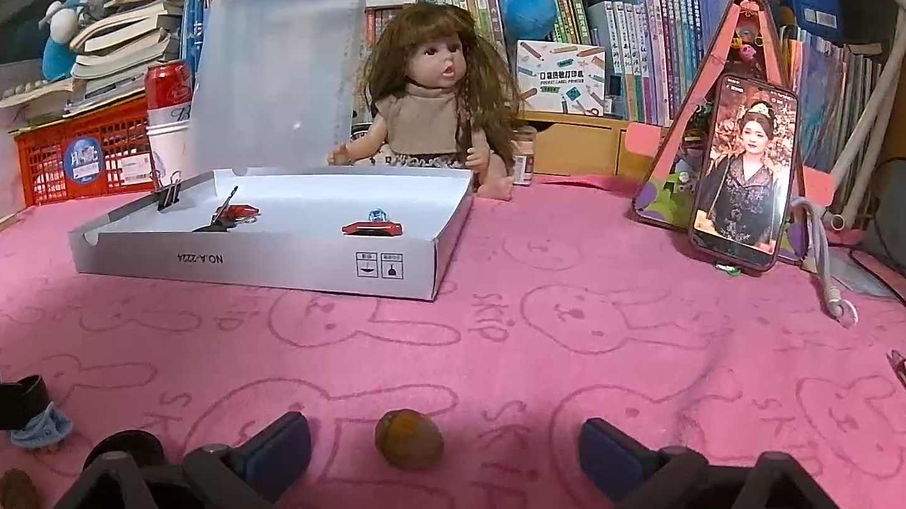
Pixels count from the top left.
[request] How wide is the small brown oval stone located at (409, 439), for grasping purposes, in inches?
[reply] 0.9 in
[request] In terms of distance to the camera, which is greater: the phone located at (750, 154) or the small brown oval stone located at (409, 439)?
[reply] the phone
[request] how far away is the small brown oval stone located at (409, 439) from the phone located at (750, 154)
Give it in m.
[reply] 0.353 m
